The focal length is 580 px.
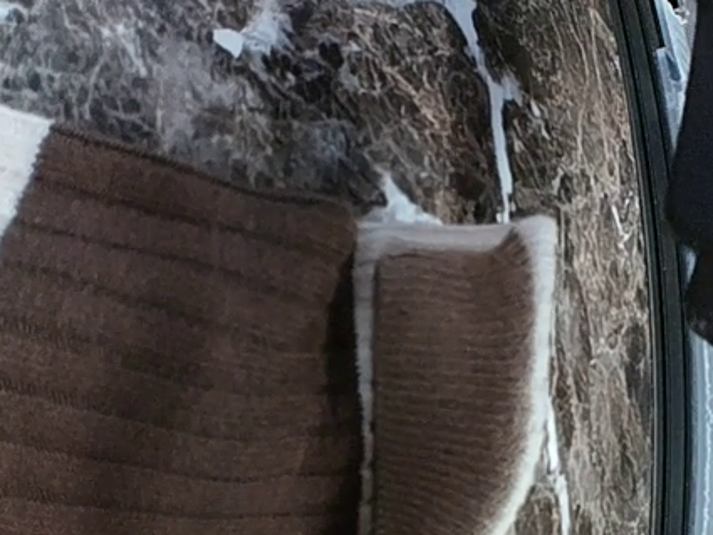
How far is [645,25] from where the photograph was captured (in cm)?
26.5

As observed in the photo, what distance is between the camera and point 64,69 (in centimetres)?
7.2

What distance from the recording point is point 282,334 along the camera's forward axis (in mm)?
89

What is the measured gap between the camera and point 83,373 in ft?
0.220

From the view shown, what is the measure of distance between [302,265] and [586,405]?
0.104 meters

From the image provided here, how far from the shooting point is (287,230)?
0.093 meters

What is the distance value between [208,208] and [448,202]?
0.059m

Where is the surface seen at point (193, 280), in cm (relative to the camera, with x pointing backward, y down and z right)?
(-8.0, 0.2, -2.3)

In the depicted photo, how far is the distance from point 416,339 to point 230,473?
0.036m

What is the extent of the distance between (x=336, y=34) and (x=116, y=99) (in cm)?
4.9

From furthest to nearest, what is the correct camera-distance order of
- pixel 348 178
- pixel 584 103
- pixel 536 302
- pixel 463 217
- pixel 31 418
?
pixel 584 103 → pixel 463 217 → pixel 348 178 → pixel 536 302 → pixel 31 418

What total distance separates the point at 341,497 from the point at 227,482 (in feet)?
0.070

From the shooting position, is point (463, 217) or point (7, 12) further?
point (463, 217)

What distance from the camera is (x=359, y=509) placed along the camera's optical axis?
3.60 inches

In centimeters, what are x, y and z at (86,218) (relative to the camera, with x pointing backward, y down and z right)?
(-7.1, -0.7, -3.6)

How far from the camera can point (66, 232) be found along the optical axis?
0.069 meters

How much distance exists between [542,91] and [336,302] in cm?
10.8

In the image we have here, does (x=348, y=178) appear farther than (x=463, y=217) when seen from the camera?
No

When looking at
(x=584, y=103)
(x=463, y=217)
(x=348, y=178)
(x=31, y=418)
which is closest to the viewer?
(x=31, y=418)

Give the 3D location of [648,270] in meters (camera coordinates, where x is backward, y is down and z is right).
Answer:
(-0.202, 0.000, 0.112)

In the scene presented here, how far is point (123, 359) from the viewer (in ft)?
0.234

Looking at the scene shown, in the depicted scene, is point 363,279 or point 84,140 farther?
point 363,279

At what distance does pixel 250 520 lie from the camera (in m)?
0.079
